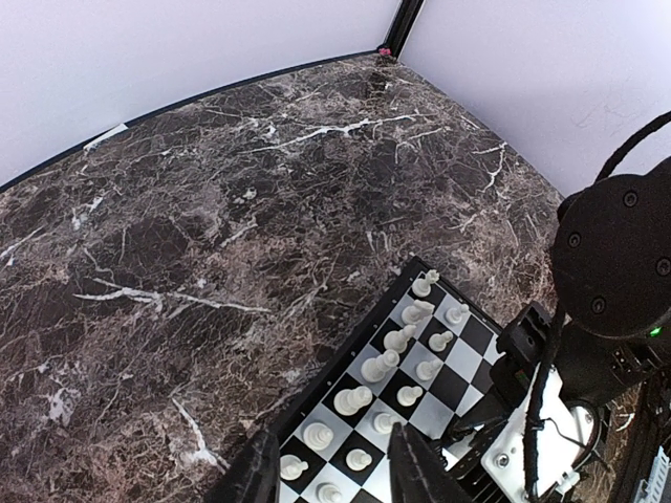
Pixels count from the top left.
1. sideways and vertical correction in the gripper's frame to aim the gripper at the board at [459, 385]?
The alignment correction needed for the board at [459, 385] in the gripper frame is 11.1 cm right and 13.0 cm down.
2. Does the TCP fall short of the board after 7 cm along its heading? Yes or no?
yes
